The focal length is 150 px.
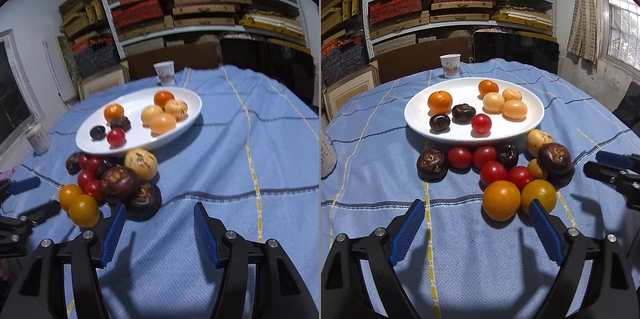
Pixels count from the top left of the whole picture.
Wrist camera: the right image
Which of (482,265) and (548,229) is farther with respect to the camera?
(482,265)

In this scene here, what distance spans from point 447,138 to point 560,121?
0.221m

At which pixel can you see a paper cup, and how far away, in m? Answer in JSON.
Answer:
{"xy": [450, 65], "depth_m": 0.435}

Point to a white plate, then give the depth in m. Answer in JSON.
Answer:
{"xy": [416, 115], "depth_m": 0.254}

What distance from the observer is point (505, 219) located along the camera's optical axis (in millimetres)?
134

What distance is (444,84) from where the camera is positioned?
0.327 m

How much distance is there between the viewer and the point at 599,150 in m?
0.219

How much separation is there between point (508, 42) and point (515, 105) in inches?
51.01

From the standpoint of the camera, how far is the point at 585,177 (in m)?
0.171

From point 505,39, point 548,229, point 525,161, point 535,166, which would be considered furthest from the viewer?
point 505,39

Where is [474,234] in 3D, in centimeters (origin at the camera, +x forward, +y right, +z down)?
(13.5, -0.6, 7.3)

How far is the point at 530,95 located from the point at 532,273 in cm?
30.7

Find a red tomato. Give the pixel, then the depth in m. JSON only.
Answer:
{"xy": [482, 123], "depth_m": 0.211}

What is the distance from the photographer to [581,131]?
25.9 centimetres

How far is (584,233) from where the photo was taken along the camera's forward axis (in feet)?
0.406

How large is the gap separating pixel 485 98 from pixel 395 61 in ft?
4.062

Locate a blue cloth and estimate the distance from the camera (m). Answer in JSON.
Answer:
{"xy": [478, 257], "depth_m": 0.117}

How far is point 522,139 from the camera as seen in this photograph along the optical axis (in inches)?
9.22

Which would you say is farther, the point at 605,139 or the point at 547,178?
the point at 605,139

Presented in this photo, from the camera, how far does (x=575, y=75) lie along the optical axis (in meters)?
1.243

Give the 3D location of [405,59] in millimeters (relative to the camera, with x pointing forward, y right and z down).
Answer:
(969, -634, -870)

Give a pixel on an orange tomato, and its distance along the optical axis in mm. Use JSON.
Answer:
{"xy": [501, 200], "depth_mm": 129}
